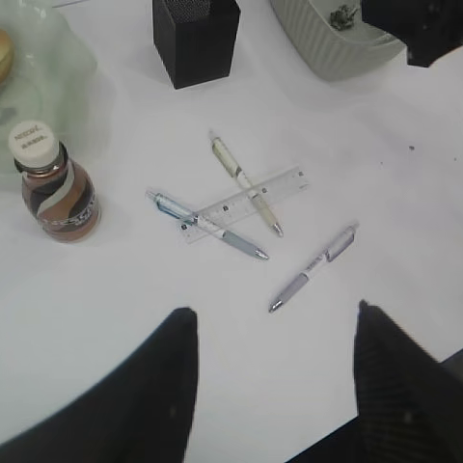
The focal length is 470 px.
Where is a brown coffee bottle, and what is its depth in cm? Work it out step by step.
Position in the image: (57, 190)
Edges: (24, 200), (75, 163)
Size in pixels = sqrt((75 - 24)^2 + (200 - 163)^2) = 63 px
True size ≈ 5.4 cm
Distance = focal length * true size / size in pixels = 470 * 5.4 / 63 = 40.3 cm
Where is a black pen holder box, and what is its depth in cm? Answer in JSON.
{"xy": [194, 31], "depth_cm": 48.8}
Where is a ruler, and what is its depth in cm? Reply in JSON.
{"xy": [278, 188], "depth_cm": 55.0}
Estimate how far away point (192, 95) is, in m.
0.57
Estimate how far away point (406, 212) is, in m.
0.57
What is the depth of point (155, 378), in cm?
8.4
